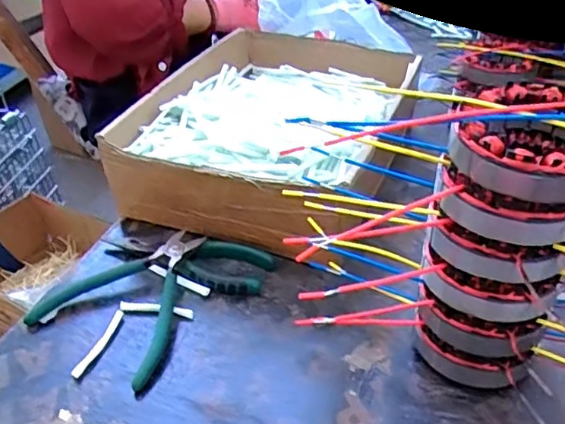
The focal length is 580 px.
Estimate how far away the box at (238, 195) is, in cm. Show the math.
Edge pixels: (119, 212), (420, 56)
True size across the view ~ 37.0 cm
Size in the image = sqrt((420 - 119)**2 + (212 - 56)**2) = 339 px
Distance from the camera = focal length * true size / size in the image = 580 * 37.0 / 339 = 63.3 cm
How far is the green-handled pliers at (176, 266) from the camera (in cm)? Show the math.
Edge pixels: (23, 321), (274, 261)
True size across the view ~ 21.8 cm
Size in the image = sqrt((274 - 23)**2 + (321 - 261)**2) = 258 px
Distance from the camera = focal length * true size / size in the image = 580 * 21.8 / 258 = 49.0 cm
